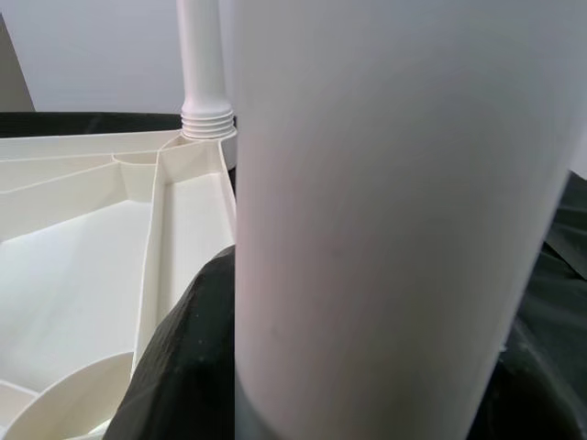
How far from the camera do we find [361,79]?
0.042 metres

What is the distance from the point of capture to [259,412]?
5.8 cm

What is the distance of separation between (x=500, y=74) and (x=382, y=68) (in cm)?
1.3

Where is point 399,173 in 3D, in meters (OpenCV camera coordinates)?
(0.013, -0.005, 0.045)

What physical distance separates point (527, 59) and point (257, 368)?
0.053 metres

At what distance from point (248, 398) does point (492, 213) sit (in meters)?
0.045

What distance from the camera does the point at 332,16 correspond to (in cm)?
3.9

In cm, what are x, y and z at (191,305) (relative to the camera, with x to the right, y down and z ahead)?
(-1.8, 1.6, 6.4)

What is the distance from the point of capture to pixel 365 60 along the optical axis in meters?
0.041

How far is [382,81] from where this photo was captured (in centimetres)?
4.1

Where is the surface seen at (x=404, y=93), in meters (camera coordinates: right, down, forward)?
(0.012, -0.014, 0.042)

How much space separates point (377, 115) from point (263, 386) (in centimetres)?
4.2

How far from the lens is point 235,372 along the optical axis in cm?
6.0

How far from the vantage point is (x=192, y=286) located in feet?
0.224

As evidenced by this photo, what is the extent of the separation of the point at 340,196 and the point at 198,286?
0.034 meters

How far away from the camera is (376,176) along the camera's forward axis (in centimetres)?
4.6

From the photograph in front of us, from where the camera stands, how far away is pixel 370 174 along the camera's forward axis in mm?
45
